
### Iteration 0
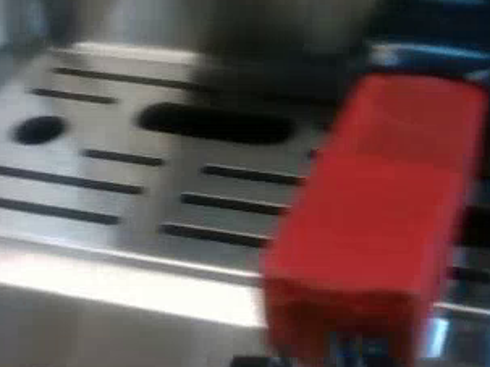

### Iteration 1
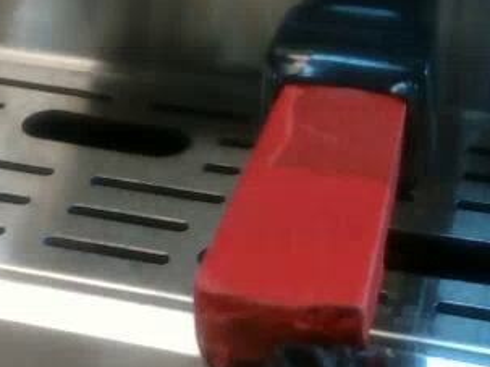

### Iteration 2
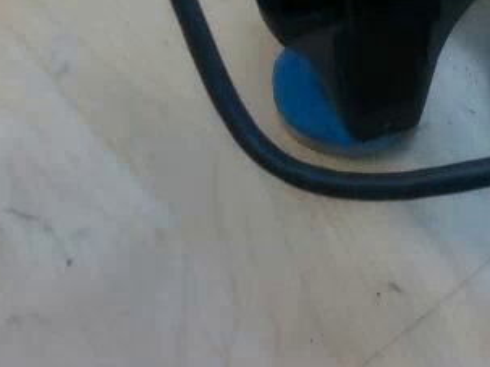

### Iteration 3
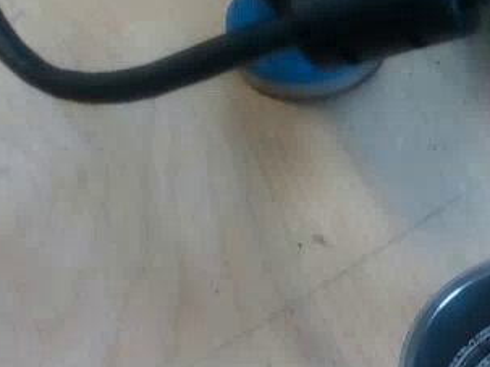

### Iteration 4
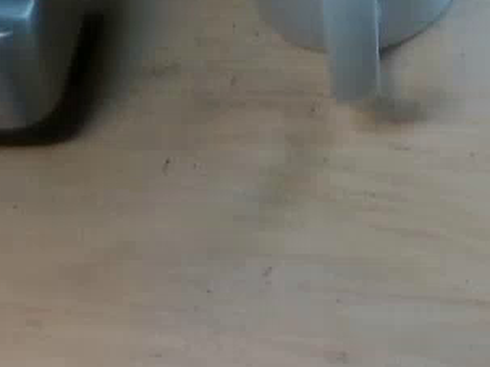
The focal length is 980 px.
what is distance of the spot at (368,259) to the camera 12.3 inches
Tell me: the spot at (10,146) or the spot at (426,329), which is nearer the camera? The spot at (426,329)
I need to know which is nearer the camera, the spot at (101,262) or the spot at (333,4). The spot at (333,4)
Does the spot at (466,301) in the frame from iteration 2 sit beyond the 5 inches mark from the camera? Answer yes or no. Yes
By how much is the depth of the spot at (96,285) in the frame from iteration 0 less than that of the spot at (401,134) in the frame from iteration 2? 2.2 inches
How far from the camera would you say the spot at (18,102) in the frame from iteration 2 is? 13.8 inches
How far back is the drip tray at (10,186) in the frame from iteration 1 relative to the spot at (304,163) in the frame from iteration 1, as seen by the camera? 6.2 inches
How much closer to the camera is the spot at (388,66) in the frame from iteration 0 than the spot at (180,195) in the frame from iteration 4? 7.3 inches
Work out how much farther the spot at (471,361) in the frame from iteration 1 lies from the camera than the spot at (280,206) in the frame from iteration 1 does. 4.0 inches
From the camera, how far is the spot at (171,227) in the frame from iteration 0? 11.3 inches
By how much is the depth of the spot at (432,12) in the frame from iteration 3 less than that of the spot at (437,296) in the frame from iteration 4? 5.4 inches
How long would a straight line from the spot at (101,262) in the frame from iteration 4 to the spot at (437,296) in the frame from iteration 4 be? 4.4 inches
